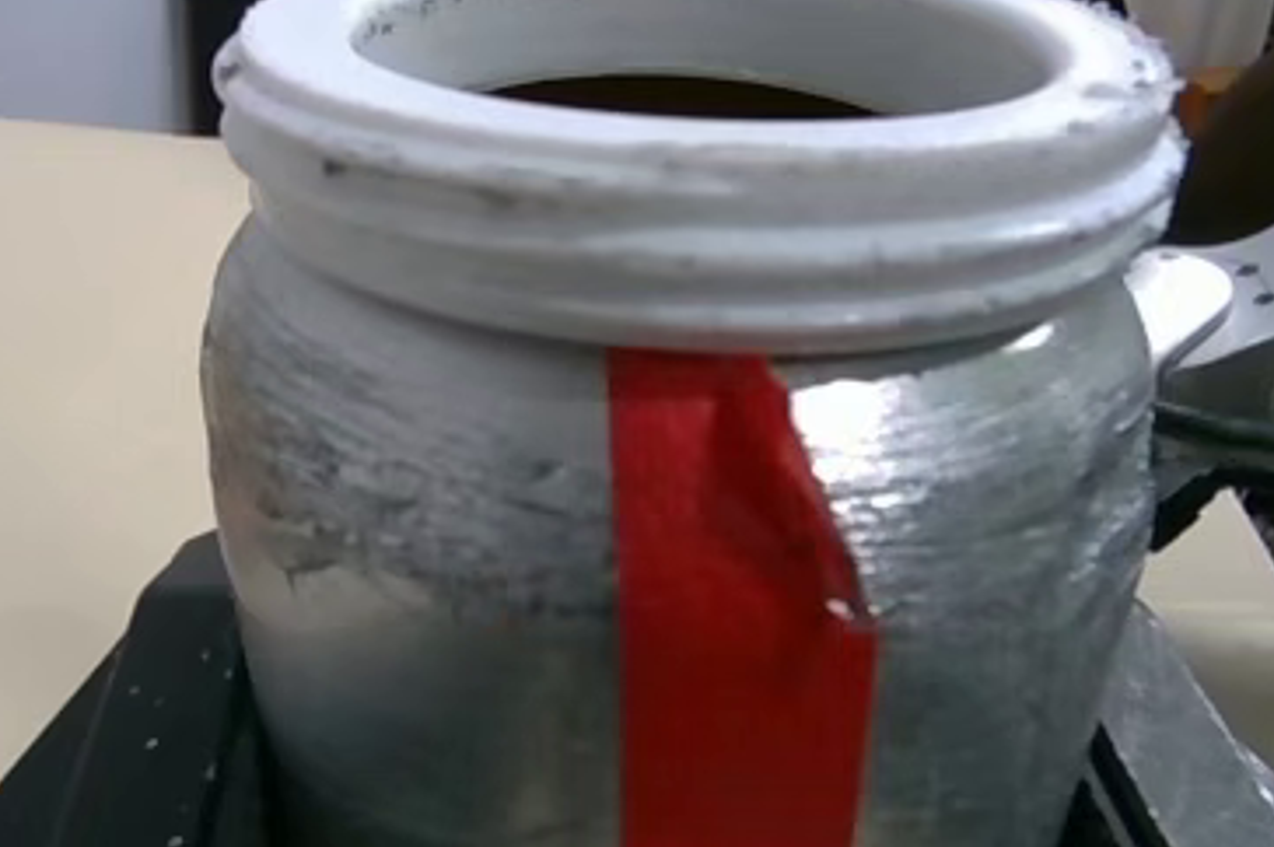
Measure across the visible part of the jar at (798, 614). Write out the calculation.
Physical span ≈ 4.0 cm
Edge pixels: (243, 614), (1125, 614)
Span in the image = 1125 − 243 = 882 px
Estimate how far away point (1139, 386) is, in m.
0.061
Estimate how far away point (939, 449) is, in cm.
5.5
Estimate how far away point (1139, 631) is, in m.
0.074
